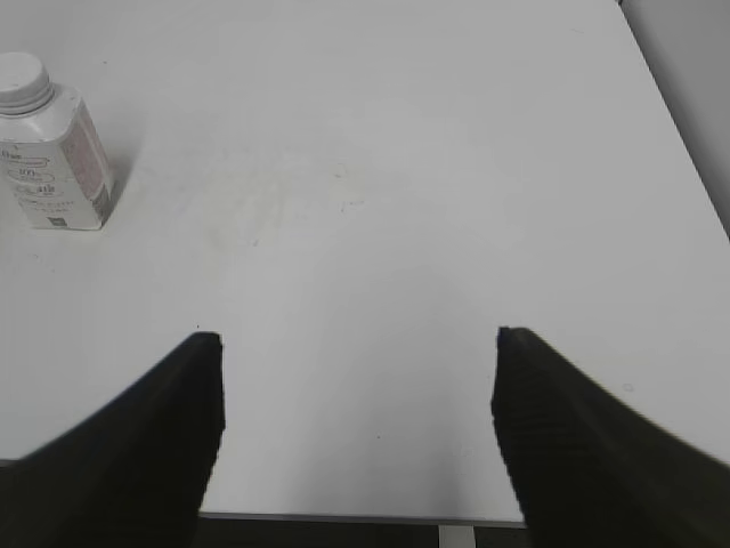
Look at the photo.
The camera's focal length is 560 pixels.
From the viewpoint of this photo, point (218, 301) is 39.5 cm away.
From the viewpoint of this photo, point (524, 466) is 10.5 cm away.
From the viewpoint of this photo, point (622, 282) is 42.6 cm away.
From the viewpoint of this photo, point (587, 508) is 7.9 cm away.
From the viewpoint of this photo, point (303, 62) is 56.8 cm away.
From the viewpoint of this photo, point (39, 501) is 6.3 cm away.
